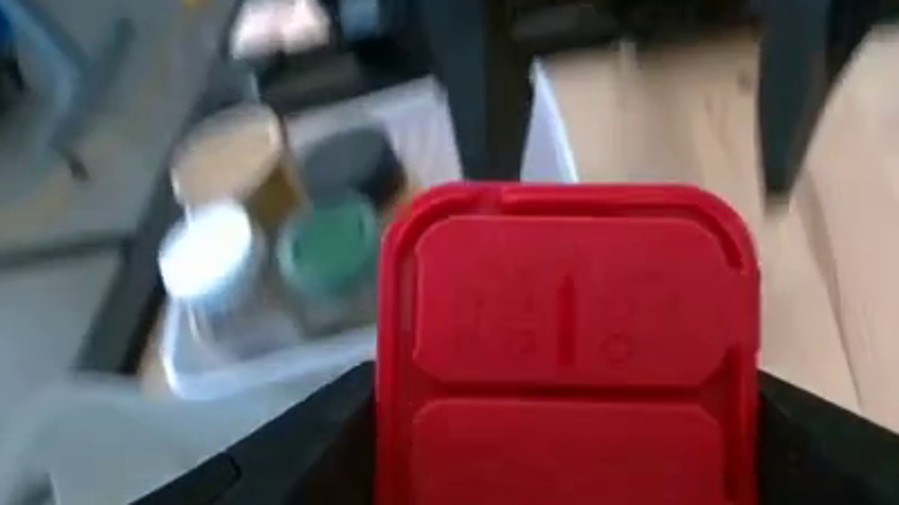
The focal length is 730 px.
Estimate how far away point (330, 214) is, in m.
0.301
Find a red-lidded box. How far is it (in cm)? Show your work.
Pixel: (568, 423)
Edge pixels: (377, 426), (758, 426)
Size in the image = 758 − 377 = 381 px
Real size ≈ 4.7 cm
Distance from the camera = focal length × real size ÷ size in the image = 730 × 4.7 ÷ 381 = 9.0 cm
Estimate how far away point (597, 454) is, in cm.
8.5
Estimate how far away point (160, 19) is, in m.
2.739
